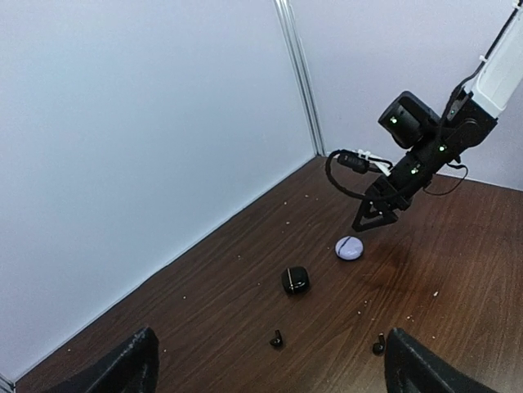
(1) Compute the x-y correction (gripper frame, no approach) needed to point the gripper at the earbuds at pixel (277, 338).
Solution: Right: 10mm / down: 245mm.
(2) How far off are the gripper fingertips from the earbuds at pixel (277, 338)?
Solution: 314mm.
